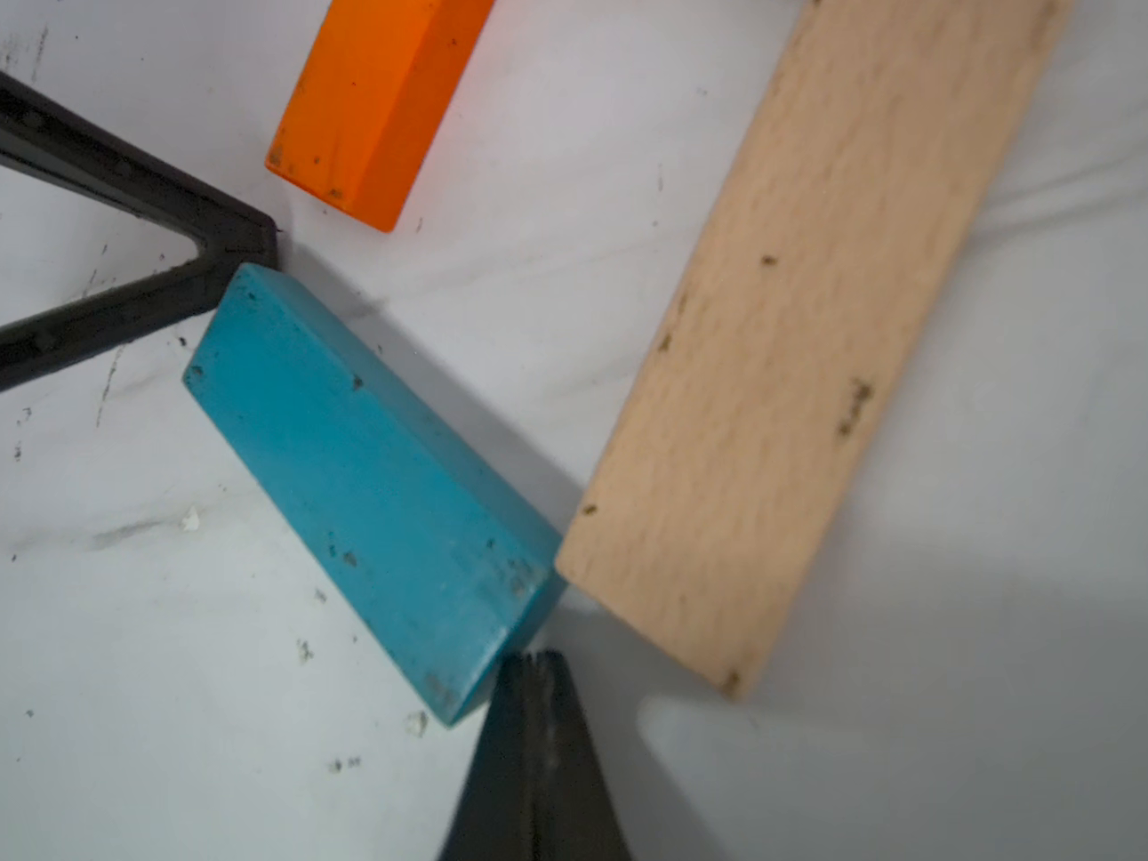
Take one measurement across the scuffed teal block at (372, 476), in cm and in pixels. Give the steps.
Real size ≈ 3.1 cm
Opposite edges: (297, 534), (444, 422)
Size in pixels = sqrt((444 - 297)^2 + (534 - 422)^2) = 185 px
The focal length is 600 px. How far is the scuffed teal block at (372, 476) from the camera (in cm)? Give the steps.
Depth = focal length * real size / size in pixels = 600 * 3.1 / 185 = 10.1 cm
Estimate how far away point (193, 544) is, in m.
0.138
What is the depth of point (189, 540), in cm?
13.9
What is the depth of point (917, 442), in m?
0.080
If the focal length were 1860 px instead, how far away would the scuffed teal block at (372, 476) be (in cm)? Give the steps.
Depth = focal length * real size / size in pixels = 1860 * 3.1 / 185 = 31.2 cm
